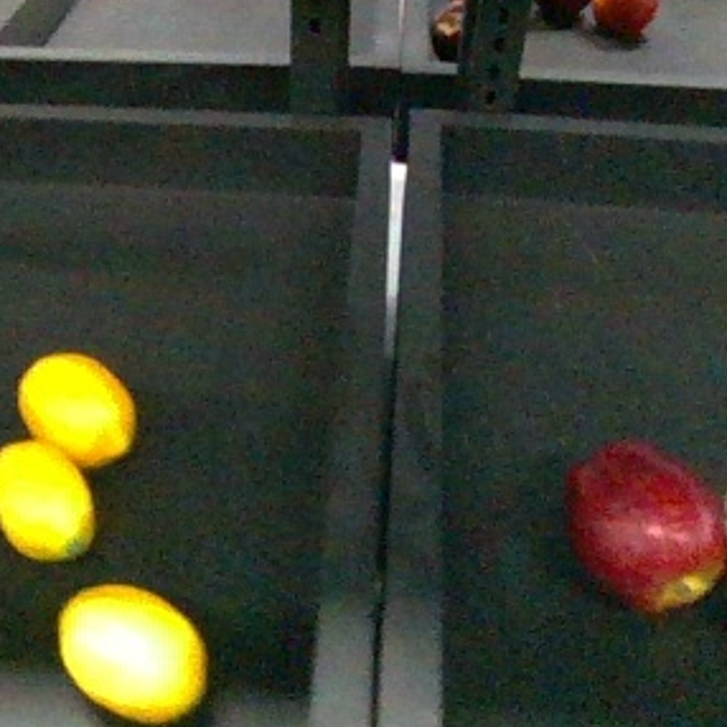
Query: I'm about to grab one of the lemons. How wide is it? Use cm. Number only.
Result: 7.4
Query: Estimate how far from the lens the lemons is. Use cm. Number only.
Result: 49.6
